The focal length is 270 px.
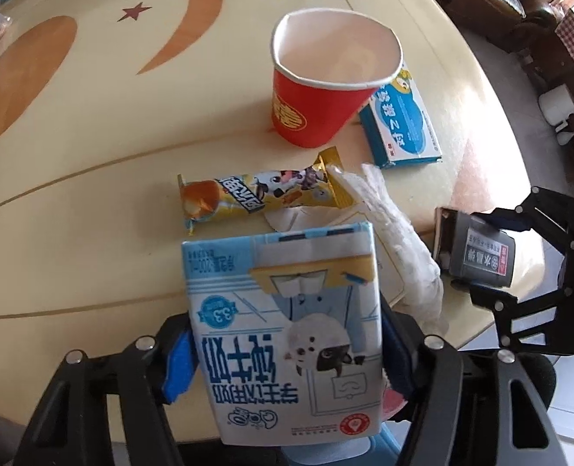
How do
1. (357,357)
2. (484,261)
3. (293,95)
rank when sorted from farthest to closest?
1. (484,261)
2. (293,95)
3. (357,357)

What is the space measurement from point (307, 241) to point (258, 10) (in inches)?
10.08

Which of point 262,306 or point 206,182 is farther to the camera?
point 206,182

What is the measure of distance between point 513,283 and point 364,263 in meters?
0.279

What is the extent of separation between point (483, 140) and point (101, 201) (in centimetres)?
37.4

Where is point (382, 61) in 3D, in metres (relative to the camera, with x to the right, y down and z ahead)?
(0.053, -0.095, 0.119)

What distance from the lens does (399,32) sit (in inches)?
9.04

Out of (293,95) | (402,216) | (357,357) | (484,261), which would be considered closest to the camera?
(357,357)

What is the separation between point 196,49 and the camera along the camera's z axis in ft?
0.593

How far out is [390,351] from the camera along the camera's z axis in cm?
7.9

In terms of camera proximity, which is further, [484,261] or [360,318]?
[484,261]

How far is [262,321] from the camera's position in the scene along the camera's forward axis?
8.1cm

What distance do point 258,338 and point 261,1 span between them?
30.2 centimetres

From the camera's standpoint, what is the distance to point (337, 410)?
7.8 centimetres

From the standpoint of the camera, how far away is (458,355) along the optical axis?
64mm

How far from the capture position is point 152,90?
170 mm

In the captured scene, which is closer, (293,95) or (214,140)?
(293,95)

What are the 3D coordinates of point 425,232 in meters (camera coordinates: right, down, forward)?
(0.114, 0.000, 0.199)

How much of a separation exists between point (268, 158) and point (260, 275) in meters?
0.119

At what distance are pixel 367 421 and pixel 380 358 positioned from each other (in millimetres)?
28

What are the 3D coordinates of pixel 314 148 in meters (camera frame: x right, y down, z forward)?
(0.020, -0.062, 0.188)

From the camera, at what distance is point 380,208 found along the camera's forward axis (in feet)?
0.452

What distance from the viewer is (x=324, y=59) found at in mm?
131
